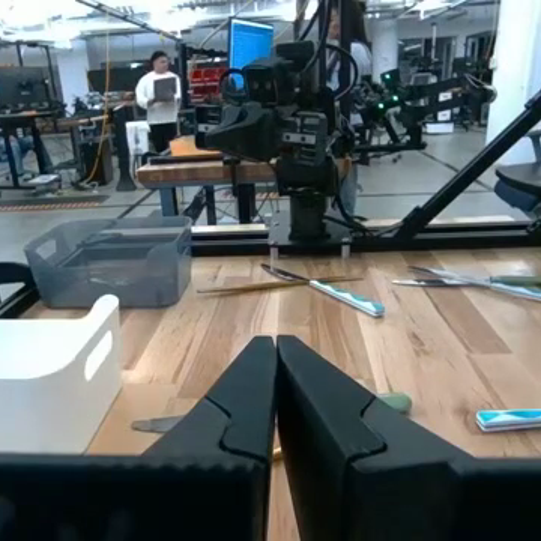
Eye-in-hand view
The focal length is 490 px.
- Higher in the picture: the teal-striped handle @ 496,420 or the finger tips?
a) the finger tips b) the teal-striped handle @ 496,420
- a
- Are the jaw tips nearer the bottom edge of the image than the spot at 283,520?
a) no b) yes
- a
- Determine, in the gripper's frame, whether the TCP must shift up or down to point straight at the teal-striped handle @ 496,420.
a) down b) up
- a
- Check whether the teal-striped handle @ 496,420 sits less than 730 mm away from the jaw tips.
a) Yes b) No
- a
